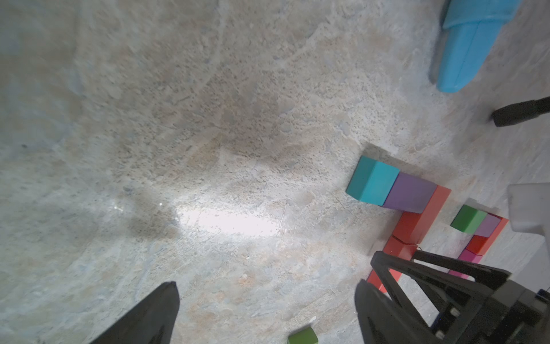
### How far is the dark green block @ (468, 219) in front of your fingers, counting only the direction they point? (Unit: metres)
about 0.123 m

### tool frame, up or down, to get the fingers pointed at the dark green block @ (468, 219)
down

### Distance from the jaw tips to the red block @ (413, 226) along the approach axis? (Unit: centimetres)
about 8.4 cm

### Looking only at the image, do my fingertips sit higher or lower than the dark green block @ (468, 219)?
lower

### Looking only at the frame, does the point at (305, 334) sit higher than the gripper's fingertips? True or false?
false

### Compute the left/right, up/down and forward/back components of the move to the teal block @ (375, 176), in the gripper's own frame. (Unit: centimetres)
right by 7.7 cm, up by 2.8 cm and forward by 6.1 cm

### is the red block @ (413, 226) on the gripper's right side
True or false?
true

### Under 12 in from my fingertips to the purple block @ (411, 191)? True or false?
true

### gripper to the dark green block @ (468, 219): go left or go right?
right

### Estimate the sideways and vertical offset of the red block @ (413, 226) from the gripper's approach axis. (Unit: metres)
right by 0.141 m and down by 0.034 m

